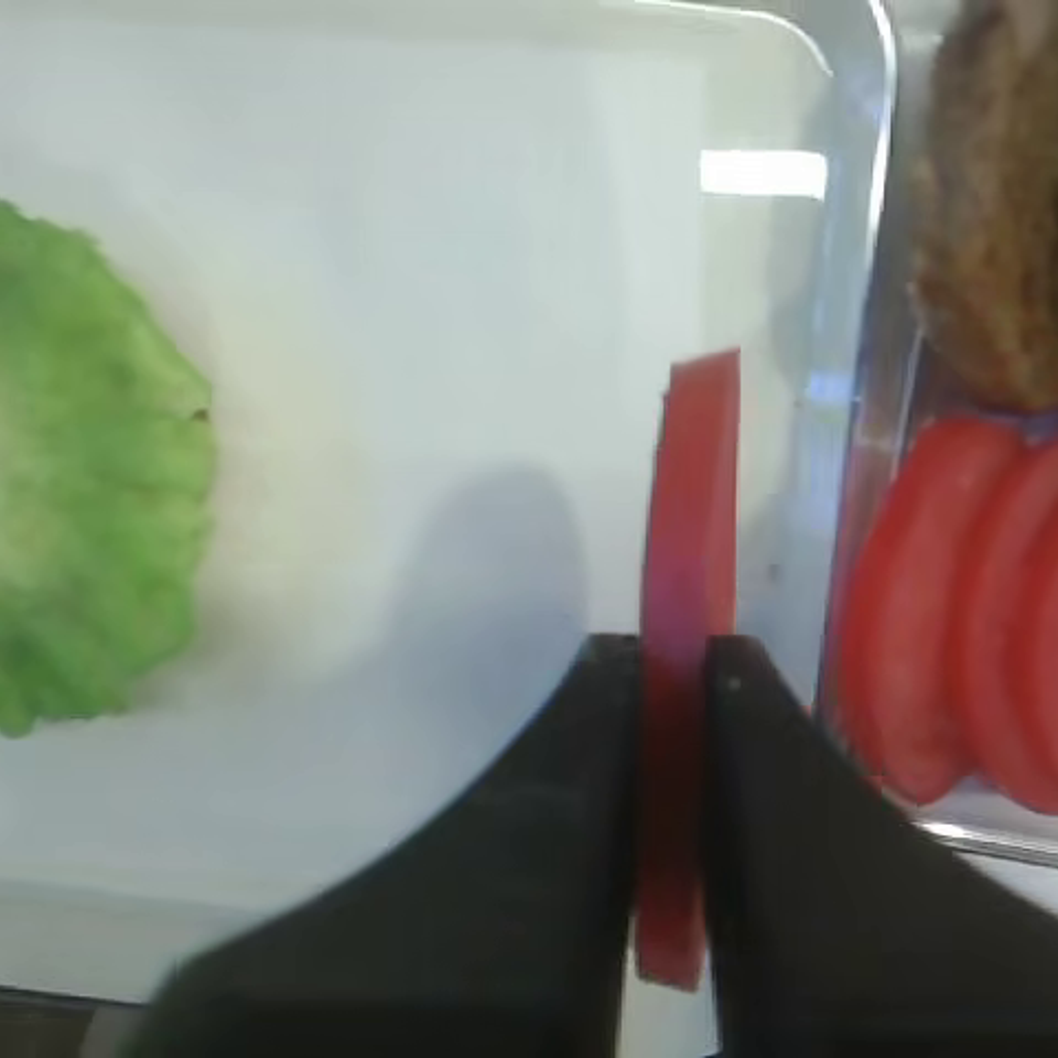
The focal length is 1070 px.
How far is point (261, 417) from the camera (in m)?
0.26
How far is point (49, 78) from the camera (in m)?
0.24
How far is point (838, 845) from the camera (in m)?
0.07
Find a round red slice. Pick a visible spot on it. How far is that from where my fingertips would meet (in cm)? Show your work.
Where the fingertips would meet: pixel (672, 715), depth ≈ 12.2 cm
Round red slice: pixel (691, 532), depth ≈ 11.6 cm
Forward = object depth - fingertip depth = 11.6 - 12.2 = -0.6 cm
Right of the fingertips ≈ 0.2 cm
Down from the fingertips ≈ -2.1 cm
Distance = √(forward² + right² + down²) = √((-0.6)² + 0.2² + (-2.1)²) = 2.2 cm
